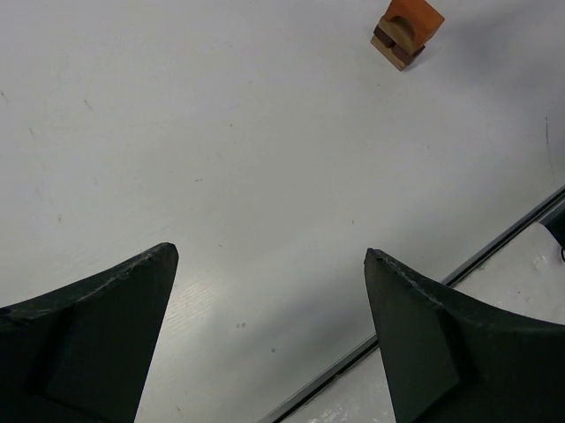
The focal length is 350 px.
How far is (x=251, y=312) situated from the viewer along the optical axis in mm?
347

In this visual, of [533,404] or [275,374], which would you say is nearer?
[533,404]

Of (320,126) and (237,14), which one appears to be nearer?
(320,126)

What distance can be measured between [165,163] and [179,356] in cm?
19.9

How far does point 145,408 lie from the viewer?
31.1 centimetres

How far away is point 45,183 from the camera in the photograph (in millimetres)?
352

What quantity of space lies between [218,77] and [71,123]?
171 mm

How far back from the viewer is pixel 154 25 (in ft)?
1.39

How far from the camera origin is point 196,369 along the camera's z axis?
0.33 metres

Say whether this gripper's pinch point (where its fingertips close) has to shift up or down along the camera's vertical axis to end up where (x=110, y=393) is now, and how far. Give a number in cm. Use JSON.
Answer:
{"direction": "down", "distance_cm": 3.3}

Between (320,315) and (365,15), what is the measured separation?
0.41 m

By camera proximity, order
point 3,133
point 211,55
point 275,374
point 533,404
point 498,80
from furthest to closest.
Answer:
1. point 498,80
2. point 211,55
3. point 3,133
4. point 275,374
5. point 533,404

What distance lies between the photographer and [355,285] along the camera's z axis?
0.37 metres

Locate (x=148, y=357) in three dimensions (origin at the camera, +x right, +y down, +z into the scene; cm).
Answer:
(-4.8, 5.1, 12.3)

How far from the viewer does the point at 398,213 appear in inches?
15.80

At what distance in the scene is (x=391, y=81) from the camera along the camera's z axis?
453mm

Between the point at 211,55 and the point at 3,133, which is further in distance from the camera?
the point at 211,55

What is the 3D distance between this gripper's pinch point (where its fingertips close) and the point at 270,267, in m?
0.22

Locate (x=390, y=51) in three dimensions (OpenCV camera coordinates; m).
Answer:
(0.142, -0.215, 0.452)

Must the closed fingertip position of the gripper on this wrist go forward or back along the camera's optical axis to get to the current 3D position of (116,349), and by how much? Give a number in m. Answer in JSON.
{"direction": "back", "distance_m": 0.050}

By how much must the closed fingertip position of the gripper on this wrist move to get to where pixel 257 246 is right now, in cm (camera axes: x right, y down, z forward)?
(-2.1, 1.7, 21.7)

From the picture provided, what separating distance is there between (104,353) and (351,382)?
30.2 centimetres

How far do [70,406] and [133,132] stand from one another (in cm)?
35.1

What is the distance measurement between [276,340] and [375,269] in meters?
0.24

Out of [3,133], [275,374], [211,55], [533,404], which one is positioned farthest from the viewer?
[211,55]

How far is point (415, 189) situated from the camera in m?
0.41

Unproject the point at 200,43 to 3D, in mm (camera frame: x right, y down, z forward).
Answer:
(-101, -212, 426)
